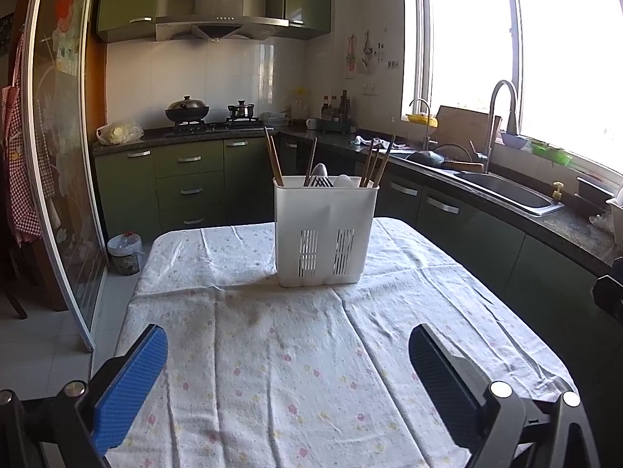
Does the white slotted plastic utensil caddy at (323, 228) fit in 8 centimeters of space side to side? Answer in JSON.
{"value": false}
